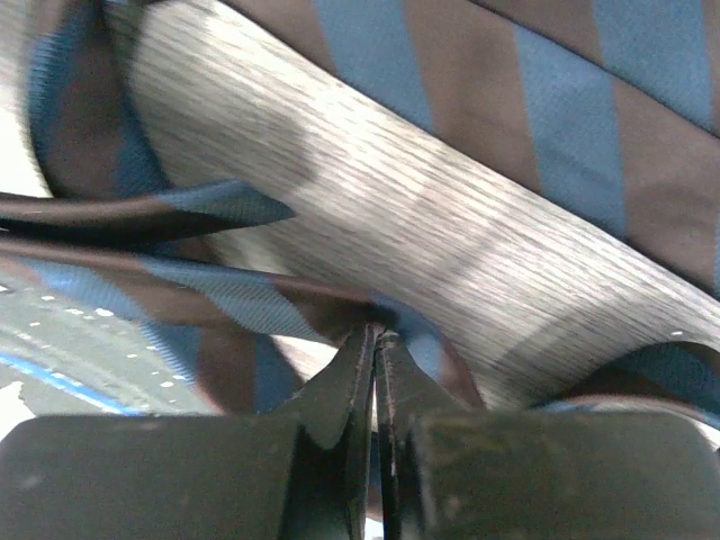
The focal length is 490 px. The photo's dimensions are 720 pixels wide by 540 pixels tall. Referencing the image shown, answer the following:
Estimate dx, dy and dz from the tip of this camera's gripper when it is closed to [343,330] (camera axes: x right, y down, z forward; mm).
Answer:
(-9, -2, -4)

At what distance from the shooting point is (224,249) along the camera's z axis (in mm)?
159

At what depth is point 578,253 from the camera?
0.134 metres

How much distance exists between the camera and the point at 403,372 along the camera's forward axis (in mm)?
101

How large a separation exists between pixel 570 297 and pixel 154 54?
0.134 m

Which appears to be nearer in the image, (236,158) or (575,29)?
(575,29)

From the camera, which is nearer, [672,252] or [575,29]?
[575,29]

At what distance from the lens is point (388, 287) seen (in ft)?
0.512

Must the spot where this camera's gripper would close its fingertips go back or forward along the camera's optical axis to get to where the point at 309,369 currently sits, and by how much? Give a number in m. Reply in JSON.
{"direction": "forward", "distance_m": 0.030}

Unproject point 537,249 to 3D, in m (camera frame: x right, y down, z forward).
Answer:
(0.050, -0.006, 0.136)

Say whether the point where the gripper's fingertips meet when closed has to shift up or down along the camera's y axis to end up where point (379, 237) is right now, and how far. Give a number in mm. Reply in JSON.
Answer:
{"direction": "up", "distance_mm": 30}

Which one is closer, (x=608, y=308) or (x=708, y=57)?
(x=708, y=57)

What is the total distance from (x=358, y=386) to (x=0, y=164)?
146 mm

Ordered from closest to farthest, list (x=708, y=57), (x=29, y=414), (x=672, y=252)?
(x=708, y=57)
(x=672, y=252)
(x=29, y=414)

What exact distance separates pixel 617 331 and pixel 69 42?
16.8 cm

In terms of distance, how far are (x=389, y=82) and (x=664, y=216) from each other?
77 millimetres

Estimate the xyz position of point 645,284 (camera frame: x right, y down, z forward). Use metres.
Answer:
(0.081, 0.004, 0.134)

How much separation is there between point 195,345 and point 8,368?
0.457 ft

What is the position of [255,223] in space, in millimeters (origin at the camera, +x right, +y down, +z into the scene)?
(-29, -13, 137)

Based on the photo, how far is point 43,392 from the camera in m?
0.235

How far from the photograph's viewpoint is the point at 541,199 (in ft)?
0.417

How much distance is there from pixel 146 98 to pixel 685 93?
0.135 metres

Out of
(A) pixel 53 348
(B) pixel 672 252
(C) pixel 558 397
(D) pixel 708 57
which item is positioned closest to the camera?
(D) pixel 708 57

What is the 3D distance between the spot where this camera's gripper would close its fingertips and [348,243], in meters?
0.029

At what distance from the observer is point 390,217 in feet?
0.463

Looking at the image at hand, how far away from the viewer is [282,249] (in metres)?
0.157

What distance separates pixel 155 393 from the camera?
0.716 feet
